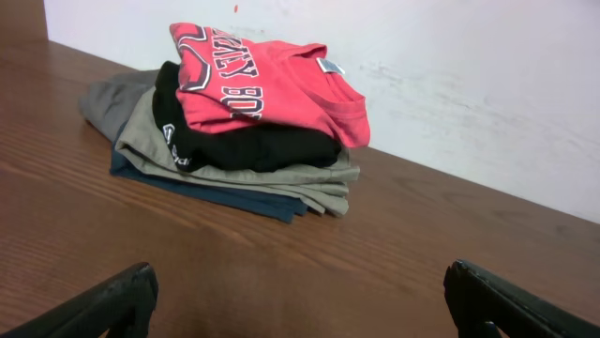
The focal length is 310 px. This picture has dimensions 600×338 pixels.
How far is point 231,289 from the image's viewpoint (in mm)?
268

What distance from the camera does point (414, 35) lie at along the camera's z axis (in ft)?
1.648

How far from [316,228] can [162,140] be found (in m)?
0.202

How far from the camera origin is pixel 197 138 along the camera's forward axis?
0.318 meters

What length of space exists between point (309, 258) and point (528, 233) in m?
0.431

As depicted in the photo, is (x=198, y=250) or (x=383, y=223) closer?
(x=198, y=250)

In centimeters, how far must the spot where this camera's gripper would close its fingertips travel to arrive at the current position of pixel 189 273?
20.7

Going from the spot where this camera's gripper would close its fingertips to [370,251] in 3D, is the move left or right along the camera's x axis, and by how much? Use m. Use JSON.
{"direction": "right", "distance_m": 0.083}

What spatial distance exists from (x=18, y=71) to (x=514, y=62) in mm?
792

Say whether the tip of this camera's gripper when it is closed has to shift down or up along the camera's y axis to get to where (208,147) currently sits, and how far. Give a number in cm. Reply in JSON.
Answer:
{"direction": "up", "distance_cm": 5.7}

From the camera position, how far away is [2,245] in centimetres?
23.9

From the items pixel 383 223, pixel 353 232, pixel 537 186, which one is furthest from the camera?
pixel 537 186

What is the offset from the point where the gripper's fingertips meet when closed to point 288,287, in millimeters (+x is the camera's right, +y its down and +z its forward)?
(-12, 77, 191)

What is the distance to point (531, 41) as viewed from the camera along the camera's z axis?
0.489 meters

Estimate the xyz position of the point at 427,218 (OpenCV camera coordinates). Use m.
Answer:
(0.190, 0.073, 0.462)

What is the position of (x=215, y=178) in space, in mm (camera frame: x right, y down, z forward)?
(-97, 9, 341)

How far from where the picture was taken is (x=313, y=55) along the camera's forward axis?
0.463 metres

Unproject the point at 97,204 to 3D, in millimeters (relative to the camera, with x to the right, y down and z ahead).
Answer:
(-204, 34, 300)

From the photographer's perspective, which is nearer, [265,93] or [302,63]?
[265,93]

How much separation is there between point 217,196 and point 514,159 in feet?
1.862

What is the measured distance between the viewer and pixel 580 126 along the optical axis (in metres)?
0.546

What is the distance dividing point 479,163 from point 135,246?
608 mm

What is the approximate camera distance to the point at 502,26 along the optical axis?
48.3 centimetres

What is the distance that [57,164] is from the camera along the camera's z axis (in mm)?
328

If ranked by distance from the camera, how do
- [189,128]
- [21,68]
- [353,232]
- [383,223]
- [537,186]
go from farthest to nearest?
[537,186], [21,68], [383,223], [353,232], [189,128]

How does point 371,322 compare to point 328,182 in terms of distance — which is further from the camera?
point 328,182

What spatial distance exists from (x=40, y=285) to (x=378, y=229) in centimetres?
34.5
